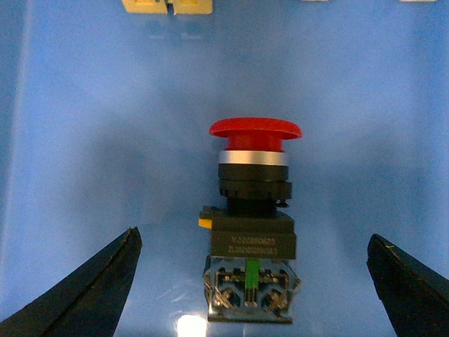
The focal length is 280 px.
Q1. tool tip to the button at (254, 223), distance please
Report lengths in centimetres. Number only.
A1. 0.5

